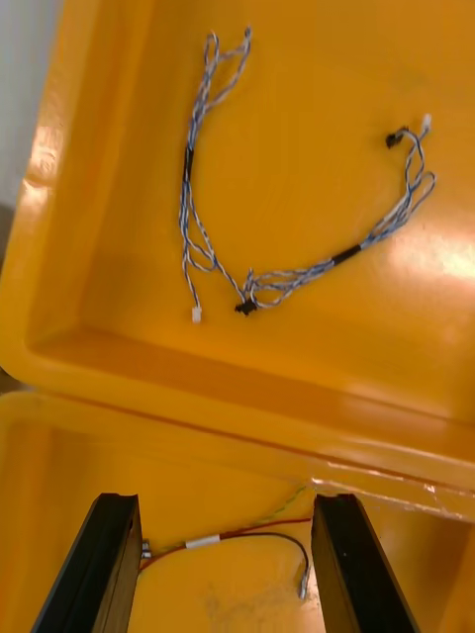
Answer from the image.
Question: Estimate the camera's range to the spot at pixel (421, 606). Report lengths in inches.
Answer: approximately 11.1 inches

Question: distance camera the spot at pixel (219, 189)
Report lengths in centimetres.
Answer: approximately 24.1 centimetres

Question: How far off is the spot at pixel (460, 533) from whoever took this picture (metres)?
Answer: approximately 0.278 metres

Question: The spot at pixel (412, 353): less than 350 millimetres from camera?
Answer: yep

